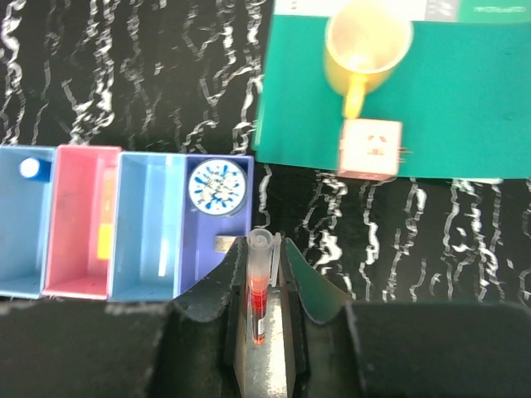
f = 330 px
Input: Distance from the green mat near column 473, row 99 to the beige eraser near column 222, row 244?
1) 7 inches
2) 14 inches
Output: 2)
Input: Distance from the pink cube near column 371, row 149 to the purple tray near column 199, row 250?
1) 6 inches
2) 9 inches
Output: 2)
Input: Distance from the patterned tin near column 218, row 184 to the yellow cup near column 367, row 41?
1) 1 inch
2) 10 inches
3) 2 inches
4) 4 inches
Output: 2)
Input: Who is nearer to the camera, the purple tray or the pink cube?
1) the purple tray
2) the pink cube
Output: 2)
